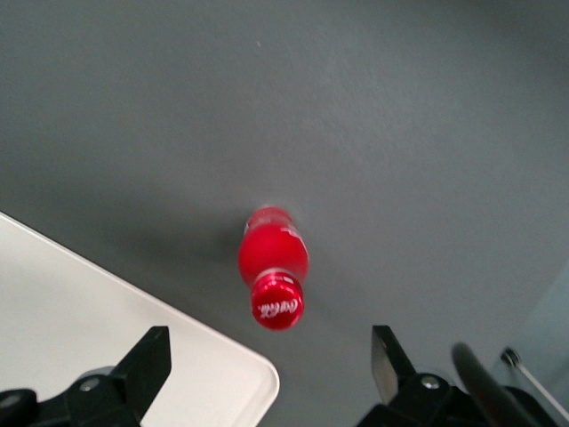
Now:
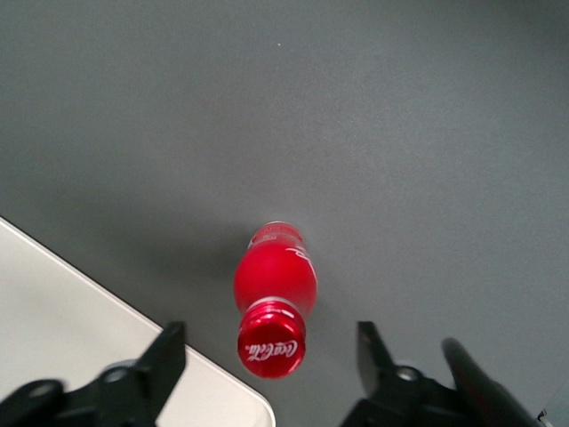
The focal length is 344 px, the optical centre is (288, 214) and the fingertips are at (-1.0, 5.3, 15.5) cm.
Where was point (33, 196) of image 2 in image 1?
[30, 190]
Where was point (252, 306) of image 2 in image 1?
[258, 276]
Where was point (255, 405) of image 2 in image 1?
[260, 365]
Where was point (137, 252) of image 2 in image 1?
[138, 239]
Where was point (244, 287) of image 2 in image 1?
[248, 263]
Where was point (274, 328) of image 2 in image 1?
[279, 291]
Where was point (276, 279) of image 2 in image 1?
[274, 254]
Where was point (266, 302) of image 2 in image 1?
[269, 272]
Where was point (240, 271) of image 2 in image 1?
[243, 250]
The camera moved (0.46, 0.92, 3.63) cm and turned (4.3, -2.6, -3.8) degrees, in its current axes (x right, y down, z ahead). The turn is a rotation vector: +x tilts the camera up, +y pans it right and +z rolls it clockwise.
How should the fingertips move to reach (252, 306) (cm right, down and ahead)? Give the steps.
Match in image 1: (258, 276)
Lens distortion: small
With the camera's turn undone = (258, 276) rotated by (-4.3, 2.6, 3.8) degrees = (268, 301)
Shift in x = 268 − 252 = 16 px
Pixels from centre = 268 − 288 = -20 px
Depth = (focal length × move right − pixels from centre × move ahead) / shift = (344 × 0.46 − (-20) × 3.63) / 16 = (158.24 − (-72.6)) / 16 = 230.84 / 16 = 14.4 cm
Right of the camera = (x − centre x) × depth / focal length = (252 − 288) × 14.4 / 344 = -1.5 cm
Down from the camera = (y − centre y) × depth / focal length = (306 − 214) × 14.4 / 344 = 3.9 cm
Offset = (right, down, depth) − fingertips = (-1.5, 3.9, 14.4) − (-1.0, 5.3, 15.5) = (-0.5, -1.4, -1.1) cm
Between the fingers? maybe
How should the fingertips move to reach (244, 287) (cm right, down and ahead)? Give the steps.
Match in image 1: (248, 263)
Lens distortion: small
With the camera's turn undone = (248, 263) rotated by (-4.3, 2.6, 3.8) degrees = (259, 287)
Shift in x = 259 − 244 = 15 px
Pixels from centre = 259 − 288 = -29 px
Depth = (focal length × move right − pixels from centre × move ahead) / shift = (344 × 0.46 − (-29) × 3.63) / 15 = (158.24 − (-105.27)) / 15 = 263.51 / 15 = 17.6 cm
Right of the camera = (x − centre x) × depth / focal length = (244 − 288) × 17.6 / 344 = -2.3 cm
Down from the camera = (y − centre y) × depth / focal length = (287 − 214) × 17.6 / 344 = 3.7 cm
Offset = (right, down, depth) − fingertips = (-2.3, 3.7, 17.6) − (-1.0, 5.3, 15.5) = (-1.3, -1.6, 2.1) cm
Between the fingers? no
